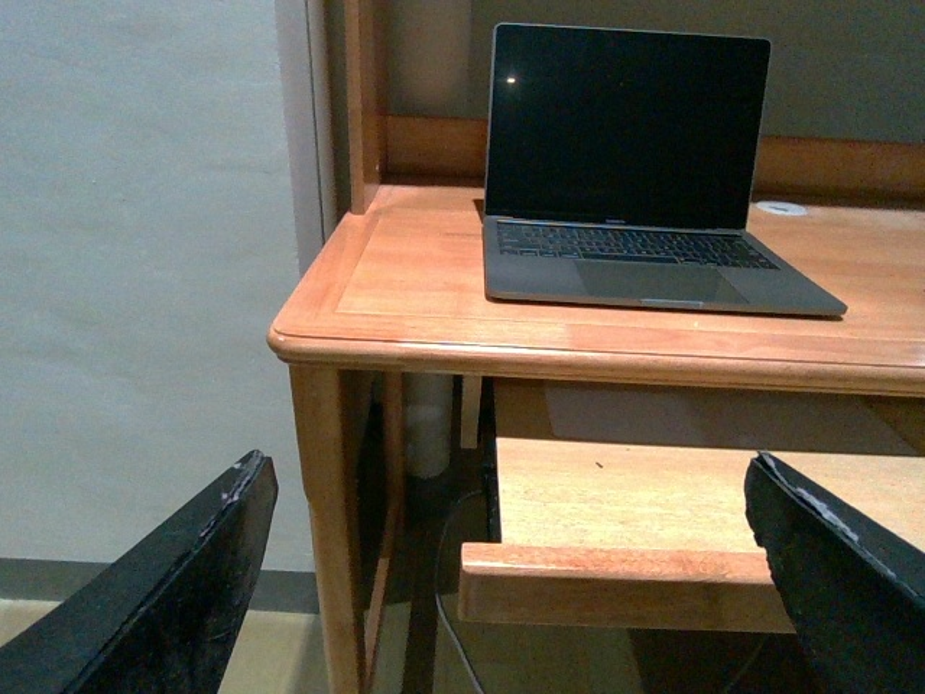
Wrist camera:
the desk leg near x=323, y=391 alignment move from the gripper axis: 112 mm left / 169 mm down.
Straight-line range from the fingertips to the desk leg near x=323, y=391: 347 mm.
